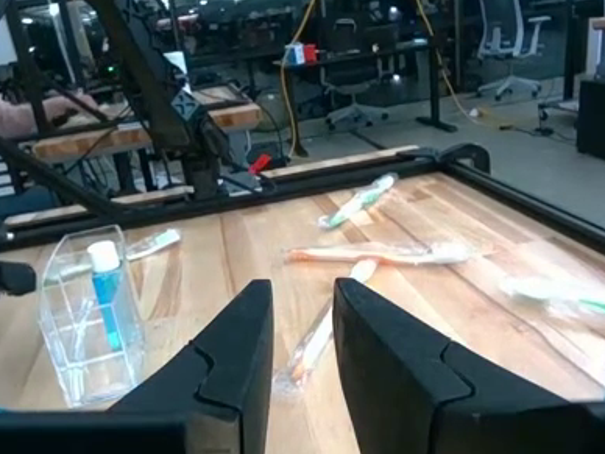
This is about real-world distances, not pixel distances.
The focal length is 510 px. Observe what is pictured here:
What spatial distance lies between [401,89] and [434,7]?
741mm

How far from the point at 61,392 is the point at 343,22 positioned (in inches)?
169.90

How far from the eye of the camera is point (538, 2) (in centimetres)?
452.1

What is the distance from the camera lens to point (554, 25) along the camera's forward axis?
4659 millimetres

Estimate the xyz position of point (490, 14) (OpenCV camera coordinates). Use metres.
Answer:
(1.768, -2.010, 4.924)

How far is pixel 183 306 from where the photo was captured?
502 mm

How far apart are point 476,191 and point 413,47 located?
13.048 ft

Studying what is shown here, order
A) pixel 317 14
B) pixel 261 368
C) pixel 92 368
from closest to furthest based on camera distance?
pixel 261 368 < pixel 92 368 < pixel 317 14

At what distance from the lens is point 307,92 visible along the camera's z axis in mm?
4522

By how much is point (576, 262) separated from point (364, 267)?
19.6cm

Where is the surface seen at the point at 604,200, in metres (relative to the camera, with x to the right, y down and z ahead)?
(1.543, -0.137, 2.723)

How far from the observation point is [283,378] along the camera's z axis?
0.381m

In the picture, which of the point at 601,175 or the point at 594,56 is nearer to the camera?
the point at 601,175

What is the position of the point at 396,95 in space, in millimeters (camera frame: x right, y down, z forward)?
(864, -1217, 4797)

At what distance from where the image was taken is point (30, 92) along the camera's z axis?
1.714 metres

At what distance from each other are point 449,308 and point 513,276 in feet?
0.265

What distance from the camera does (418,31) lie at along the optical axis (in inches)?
175.17

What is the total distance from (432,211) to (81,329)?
43.3cm

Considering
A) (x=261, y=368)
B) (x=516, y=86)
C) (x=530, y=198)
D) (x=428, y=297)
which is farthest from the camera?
(x=516, y=86)

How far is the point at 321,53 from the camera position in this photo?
4149 millimetres

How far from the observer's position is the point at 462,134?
4.198m

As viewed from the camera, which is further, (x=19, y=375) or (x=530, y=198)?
(x=530, y=198)

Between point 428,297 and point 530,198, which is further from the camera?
point 530,198
